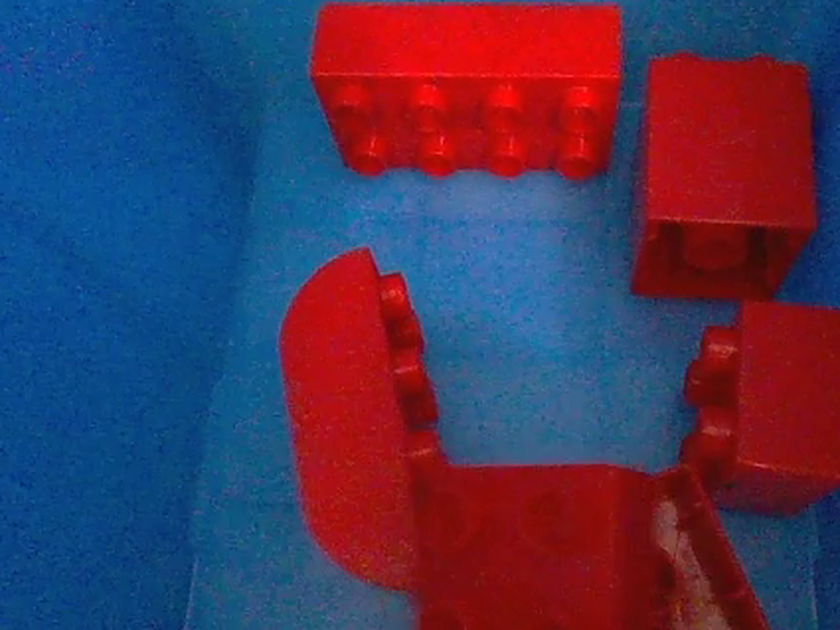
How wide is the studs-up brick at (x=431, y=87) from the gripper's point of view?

3.5 cm

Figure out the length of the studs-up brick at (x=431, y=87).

6.3 cm

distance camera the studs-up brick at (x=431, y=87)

15.8 cm

